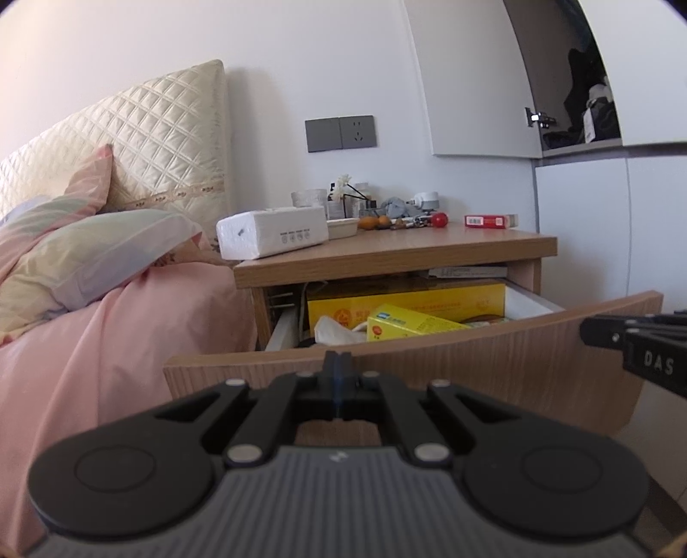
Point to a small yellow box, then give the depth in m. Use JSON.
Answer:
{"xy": [404, 324], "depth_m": 0.298}

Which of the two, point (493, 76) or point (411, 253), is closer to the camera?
point (411, 253)

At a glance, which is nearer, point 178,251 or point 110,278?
point 110,278

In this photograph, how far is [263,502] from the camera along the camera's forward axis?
44 mm

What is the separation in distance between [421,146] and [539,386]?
0.726 metres

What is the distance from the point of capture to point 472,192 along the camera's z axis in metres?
0.787

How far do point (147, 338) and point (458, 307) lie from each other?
0.365m

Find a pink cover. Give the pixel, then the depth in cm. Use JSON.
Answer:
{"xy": [86, 344], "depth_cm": 20.7}

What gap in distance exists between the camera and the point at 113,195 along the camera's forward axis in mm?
589

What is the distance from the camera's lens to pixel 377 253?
34.1cm

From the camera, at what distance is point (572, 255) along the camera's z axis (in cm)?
66.9

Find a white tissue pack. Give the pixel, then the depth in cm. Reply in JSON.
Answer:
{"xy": [270, 231], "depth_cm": 38.7}

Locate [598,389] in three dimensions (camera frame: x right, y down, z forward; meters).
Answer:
(0.198, 0.080, 0.174)

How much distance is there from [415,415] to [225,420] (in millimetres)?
51

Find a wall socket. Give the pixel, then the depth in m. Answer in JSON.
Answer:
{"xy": [346, 133], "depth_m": 0.737}

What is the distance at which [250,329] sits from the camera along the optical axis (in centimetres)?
55.5

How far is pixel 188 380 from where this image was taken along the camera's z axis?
6.15 inches

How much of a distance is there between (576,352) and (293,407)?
190 millimetres

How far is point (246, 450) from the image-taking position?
2.35 inches

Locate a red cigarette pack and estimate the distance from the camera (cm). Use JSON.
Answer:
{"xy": [490, 220], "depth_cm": 49.0}

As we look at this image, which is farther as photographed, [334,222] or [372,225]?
[372,225]

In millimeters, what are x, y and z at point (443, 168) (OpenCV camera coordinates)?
(270, -307, 769)
